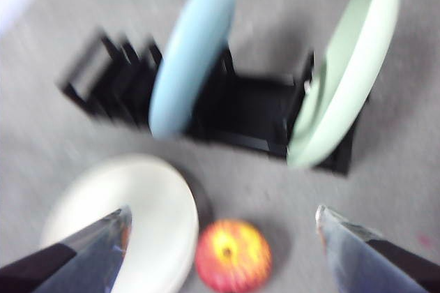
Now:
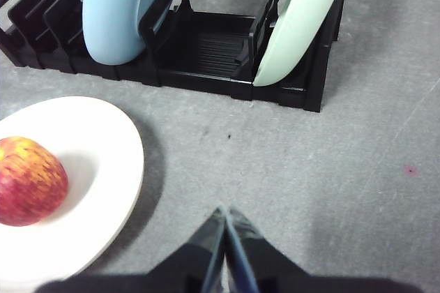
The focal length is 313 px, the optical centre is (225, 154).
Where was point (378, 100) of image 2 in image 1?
[401, 168]
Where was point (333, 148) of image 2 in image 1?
[357, 215]
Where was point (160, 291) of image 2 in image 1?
on the gripper
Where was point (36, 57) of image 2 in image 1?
[108, 116]
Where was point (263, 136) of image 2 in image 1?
[296, 198]
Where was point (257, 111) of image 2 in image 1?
[292, 173]
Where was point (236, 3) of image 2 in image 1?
[275, 57]
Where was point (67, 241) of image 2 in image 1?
[142, 284]
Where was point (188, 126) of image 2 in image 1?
[233, 185]
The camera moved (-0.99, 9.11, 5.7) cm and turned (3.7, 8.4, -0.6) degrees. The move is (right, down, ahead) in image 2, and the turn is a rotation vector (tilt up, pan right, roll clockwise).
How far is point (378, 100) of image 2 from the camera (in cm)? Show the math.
In image 1: (401, 168)
Lens distortion: small
Corrected for the turn = (401, 168) rotated by (-3.7, -8.4, 0.6) degrees = (345, 188)
Shift in y = 188 - 100 = 88 px
Pixels from centre = 188 - 154 = 34 px
Depth = (focal length × move down - pixels from centre × move ahead) / shift = (313 × 9.11 - 34 × 5.7) / 88 = (2851.43 - 193.8) / 88 = 2657.63 / 88 = 30.2 cm
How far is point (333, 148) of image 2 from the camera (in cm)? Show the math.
In image 1: (357, 215)
Lens distortion: small
Corrected for the turn = (357, 215) rotated by (-3.7, -8.4, 0.6) degrees = (307, 234)
Shift in y = 234 - 148 = 86 px
Pixels from centre = 234 - 154 = 80 px
Depth = (focal length × move down - pixels from centre × move ahead) / shift = (313 × 9.11 - 80 × 5.7) / 86 = (2851.43 - 456) / 86 = 2395.43 / 86 = 27.9 cm
